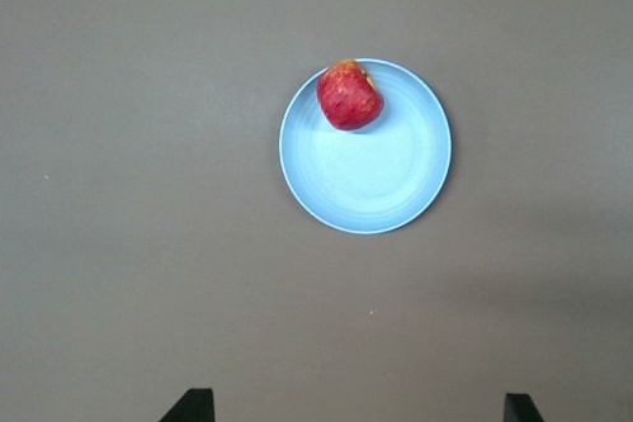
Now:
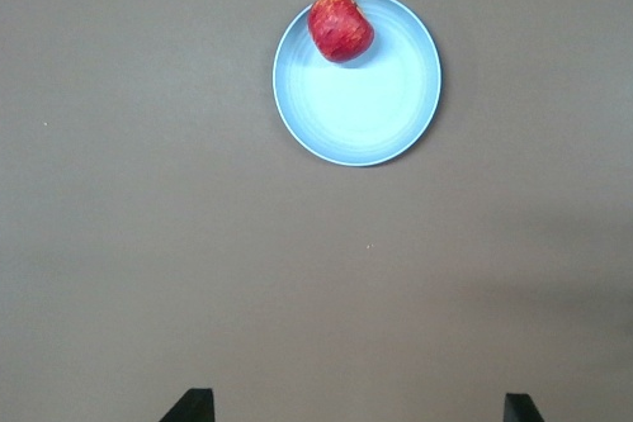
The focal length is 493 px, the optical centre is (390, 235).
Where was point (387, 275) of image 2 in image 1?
[390, 342]
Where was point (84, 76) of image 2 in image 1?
[88, 132]
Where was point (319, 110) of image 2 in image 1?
[325, 175]
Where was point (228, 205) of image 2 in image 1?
[230, 266]
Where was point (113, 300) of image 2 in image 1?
[109, 357]
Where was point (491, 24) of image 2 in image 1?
[504, 94]
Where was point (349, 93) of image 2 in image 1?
[357, 158]
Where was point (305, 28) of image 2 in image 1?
[313, 94]
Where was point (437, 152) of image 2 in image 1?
[444, 221]
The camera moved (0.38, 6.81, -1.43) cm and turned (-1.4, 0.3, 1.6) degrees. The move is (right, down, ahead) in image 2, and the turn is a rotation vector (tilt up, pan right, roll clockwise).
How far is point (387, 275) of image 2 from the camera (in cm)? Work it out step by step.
Match in image 1: (390, 342)
Lens distortion: small
Without the rotation = (390, 342) rotated by (1.4, -0.3, -1.6) degrees = (390, 329)
Shift in y = 329 − 275 = 54 px
Pixels from centre = 329 − 235 = 94 px
Depth = (focal length × move down − pixels from centre × move ahead) ÷ shift = (493 × 6.81 − 94 × (-1.43)) ÷ 54 = (3357.33 − (-134.42)) ÷ 54 = 3491.75 ÷ 54 = 64.7 cm
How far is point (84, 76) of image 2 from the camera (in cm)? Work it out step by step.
Match in image 1: (88, 132)
Lens distortion: small
Without the rotation = (88, 132) rotated by (1.4, -0.3, -1.6) degrees = (80, 128)
Shift in y = 128 − 76 = 52 px
Pixels from centre = 128 − 235 = -107 px
Depth = (focal length × move down − pixels from centre × move ahead) ÷ shift = (493 × 6.81 − (-107) × (-1.43)) ÷ 52 = (3357.33 − 153.01) ÷ 52 = 3204.32 ÷ 52 = 61.6 cm
